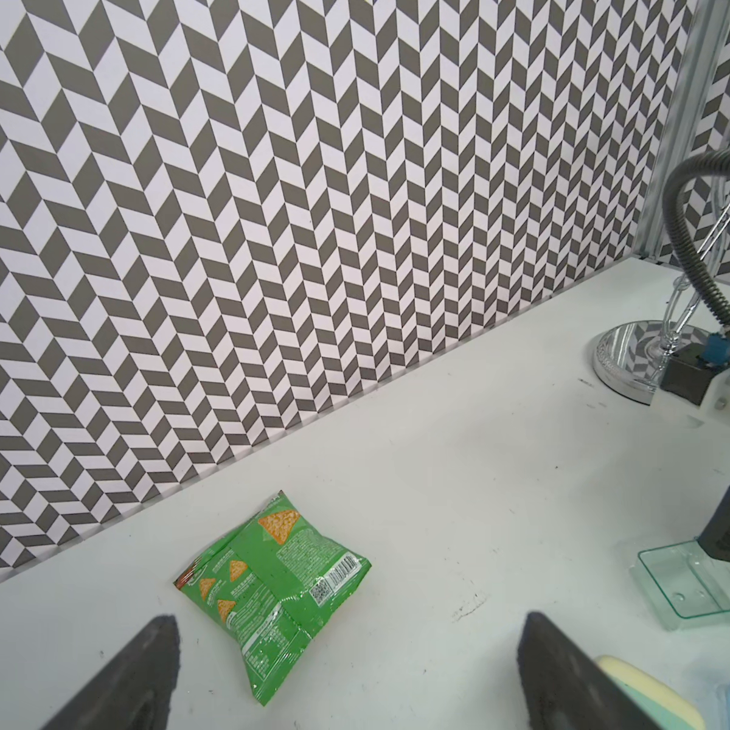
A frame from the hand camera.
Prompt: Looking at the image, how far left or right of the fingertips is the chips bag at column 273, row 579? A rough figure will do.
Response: 4 centimeters to the left.

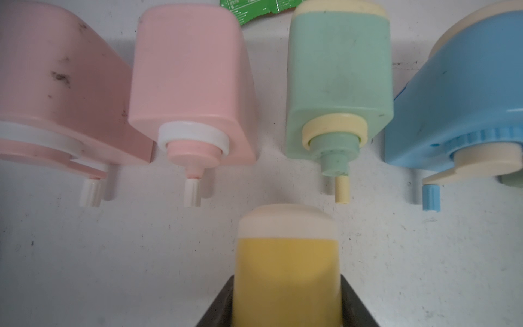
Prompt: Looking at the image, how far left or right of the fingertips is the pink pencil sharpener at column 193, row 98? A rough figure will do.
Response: 4 centimeters to the left.

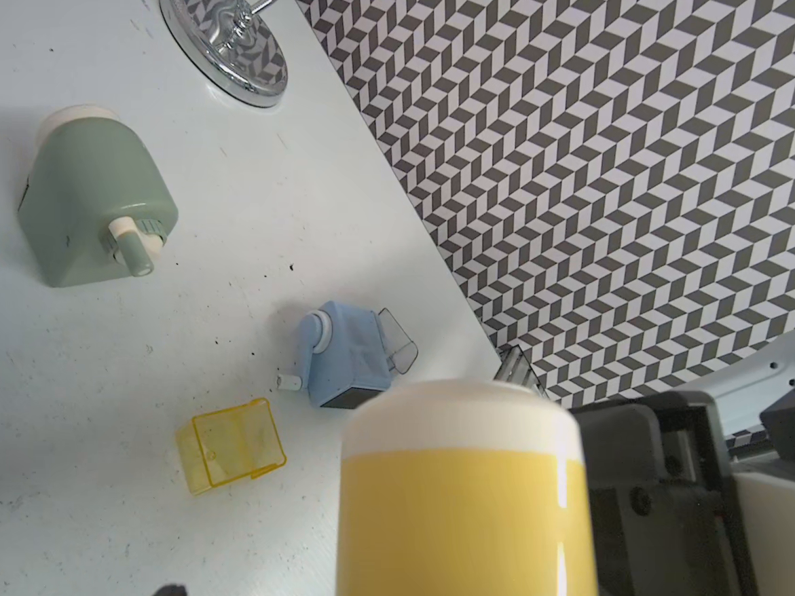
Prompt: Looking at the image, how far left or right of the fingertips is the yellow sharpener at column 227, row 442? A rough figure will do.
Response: 9 centimeters to the left.

